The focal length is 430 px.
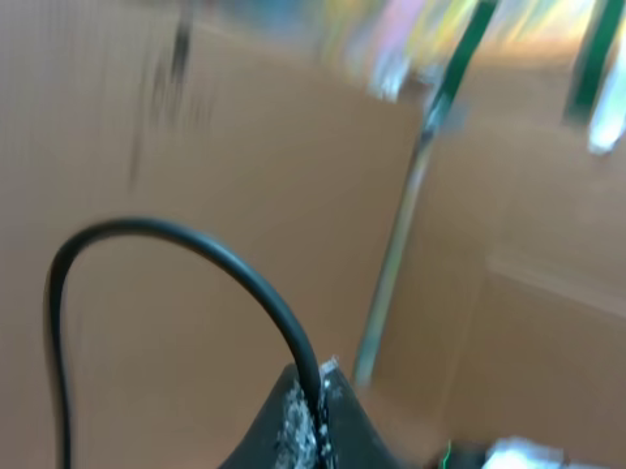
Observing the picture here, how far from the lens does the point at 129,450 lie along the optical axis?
25.75 inches

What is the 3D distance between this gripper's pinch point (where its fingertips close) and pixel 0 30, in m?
0.484

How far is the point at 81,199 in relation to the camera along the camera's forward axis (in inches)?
19.33

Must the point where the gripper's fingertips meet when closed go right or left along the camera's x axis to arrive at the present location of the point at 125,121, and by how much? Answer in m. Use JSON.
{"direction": "left", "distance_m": 0.221}

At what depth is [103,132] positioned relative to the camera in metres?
0.488

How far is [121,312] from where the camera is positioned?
1.878 feet

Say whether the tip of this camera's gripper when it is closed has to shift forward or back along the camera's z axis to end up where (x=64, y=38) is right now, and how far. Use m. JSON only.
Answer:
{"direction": "forward", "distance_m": 0.344}

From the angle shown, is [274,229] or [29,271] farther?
[274,229]

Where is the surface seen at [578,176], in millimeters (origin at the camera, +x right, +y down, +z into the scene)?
(485, -106, 759)

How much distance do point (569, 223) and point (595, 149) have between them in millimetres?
139

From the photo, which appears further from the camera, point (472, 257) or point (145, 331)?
point (472, 257)

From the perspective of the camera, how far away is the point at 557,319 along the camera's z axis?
0.805 m

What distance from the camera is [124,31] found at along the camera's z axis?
1.559 feet

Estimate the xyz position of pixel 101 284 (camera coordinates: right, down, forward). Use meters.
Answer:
(-0.268, 0.064, 0.539)

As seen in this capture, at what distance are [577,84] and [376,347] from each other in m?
0.720

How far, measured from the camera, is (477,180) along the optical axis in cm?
87.9

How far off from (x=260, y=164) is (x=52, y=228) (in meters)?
0.290

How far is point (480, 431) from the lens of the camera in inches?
36.11

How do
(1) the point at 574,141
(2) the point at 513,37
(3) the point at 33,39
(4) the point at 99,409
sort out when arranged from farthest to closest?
(2) the point at 513,37 > (1) the point at 574,141 > (4) the point at 99,409 > (3) the point at 33,39

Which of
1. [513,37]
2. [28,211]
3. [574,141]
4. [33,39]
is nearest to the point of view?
[33,39]

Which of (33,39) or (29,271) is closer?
(33,39)

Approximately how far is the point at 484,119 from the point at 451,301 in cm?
39.7

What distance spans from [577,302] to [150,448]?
2.603 feet

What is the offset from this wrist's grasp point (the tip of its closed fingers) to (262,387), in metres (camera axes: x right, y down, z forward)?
(-0.096, 0.260, 0.718)

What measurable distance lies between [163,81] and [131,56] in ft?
0.147

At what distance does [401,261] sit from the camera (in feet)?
3.322

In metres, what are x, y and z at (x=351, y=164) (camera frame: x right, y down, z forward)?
(0.073, -0.130, 0.792)
